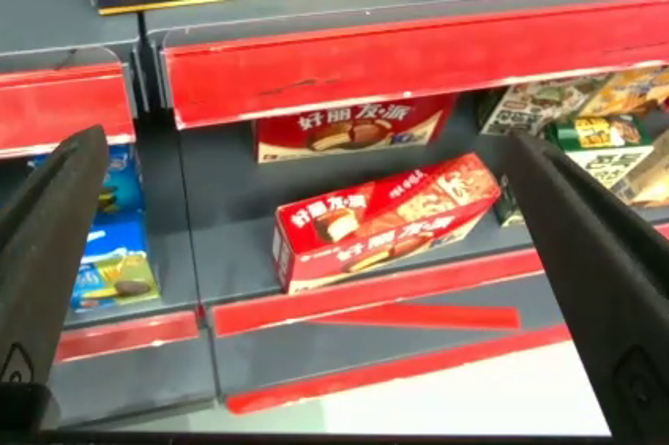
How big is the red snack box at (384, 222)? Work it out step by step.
Real size ≈ 24.8 cm
Edges: (274, 253), (499, 191)
Size in the image = sqrt((499 - 274)^2 + (253 - 191)^2) = 233 px
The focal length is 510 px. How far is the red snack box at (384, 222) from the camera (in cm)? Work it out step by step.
Distance from the camera = focal length * real size / size in the image = 510 * 24.8 / 233 = 54.3 cm
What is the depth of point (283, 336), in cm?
88.0
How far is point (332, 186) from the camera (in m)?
0.644
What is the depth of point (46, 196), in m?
0.095
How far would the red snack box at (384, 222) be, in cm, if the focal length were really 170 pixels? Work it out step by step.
Distance from the camera = focal length * real size / size in the image = 170 * 24.8 / 233 = 18.1 cm
